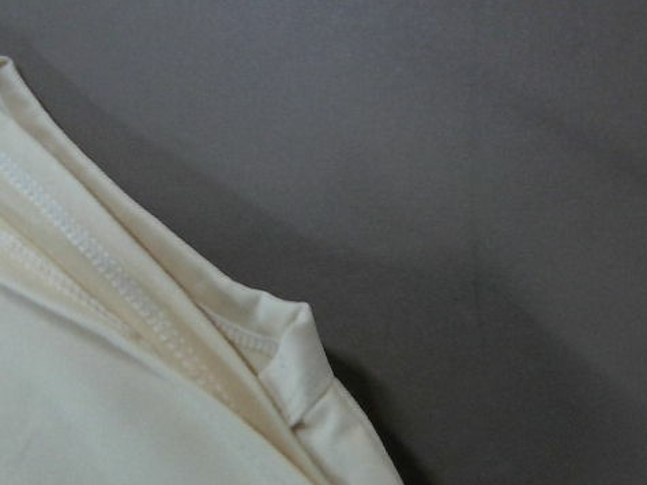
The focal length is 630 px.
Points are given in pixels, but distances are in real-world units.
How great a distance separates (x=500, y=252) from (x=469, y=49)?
2.38 inches

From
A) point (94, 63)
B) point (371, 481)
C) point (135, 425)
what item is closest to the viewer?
point (371, 481)

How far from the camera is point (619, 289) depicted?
0.17m

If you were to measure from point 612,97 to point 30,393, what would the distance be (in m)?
0.20

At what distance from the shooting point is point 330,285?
19.5cm

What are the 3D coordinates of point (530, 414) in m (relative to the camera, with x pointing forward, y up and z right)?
(0.178, -0.049, 0.059)

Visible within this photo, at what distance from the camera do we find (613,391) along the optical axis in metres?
0.17

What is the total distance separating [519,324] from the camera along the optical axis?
18.0 cm

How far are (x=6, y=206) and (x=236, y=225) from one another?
7.8 centimetres

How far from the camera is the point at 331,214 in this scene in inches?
7.73

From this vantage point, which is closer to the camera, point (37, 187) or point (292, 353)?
point (292, 353)

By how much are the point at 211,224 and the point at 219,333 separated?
1.49 inches

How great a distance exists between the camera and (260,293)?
0.640 feet

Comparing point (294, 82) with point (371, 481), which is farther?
point (294, 82)

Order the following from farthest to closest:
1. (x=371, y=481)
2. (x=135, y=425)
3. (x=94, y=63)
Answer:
(x=94, y=63) > (x=135, y=425) > (x=371, y=481)

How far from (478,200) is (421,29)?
55 mm

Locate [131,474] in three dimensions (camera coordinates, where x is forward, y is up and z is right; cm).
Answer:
(19.2, -7.2, -5.9)

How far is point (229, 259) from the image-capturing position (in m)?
0.20

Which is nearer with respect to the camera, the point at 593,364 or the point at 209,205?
the point at 593,364

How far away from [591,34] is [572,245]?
0.195 ft

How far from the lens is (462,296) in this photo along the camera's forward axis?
0.18 m

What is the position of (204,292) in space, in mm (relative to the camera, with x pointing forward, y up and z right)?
(199, -16, -37)

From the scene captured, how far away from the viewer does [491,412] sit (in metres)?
0.18
